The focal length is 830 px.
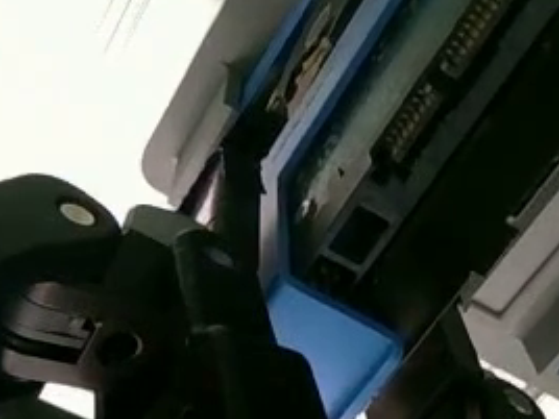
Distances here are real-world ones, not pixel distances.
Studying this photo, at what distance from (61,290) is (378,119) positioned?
52 millimetres

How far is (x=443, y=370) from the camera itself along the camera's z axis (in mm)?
128

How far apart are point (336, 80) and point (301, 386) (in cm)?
7.0

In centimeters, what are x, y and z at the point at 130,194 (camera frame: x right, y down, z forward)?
(-5.0, -0.5, 28.2)

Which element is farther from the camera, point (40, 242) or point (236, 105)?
point (236, 105)

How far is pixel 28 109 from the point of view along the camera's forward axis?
0.884 feet

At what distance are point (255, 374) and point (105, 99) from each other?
0.641ft

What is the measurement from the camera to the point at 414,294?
0.12m

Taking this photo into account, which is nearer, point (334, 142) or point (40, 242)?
point (40, 242)

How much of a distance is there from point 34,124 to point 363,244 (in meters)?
0.18

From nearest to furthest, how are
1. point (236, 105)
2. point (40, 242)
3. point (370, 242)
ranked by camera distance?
1. point (40, 242)
2. point (370, 242)
3. point (236, 105)

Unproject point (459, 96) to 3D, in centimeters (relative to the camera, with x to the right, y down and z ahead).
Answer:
(2.4, -1.5, 11.2)

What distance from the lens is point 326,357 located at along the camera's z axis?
118 mm

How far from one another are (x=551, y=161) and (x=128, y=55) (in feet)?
0.58

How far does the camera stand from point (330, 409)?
0.12 m

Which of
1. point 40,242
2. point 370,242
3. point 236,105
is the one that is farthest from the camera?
point 236,105

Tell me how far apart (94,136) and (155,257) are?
0.559 ft

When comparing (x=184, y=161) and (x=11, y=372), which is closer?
(x=11, y=372)

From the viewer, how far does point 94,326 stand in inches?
4.09

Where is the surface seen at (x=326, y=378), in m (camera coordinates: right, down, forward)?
(0.007, 0.025, 0.119)

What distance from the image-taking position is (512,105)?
0.11m

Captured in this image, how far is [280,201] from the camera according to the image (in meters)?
0.14

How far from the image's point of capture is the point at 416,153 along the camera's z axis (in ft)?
0.37
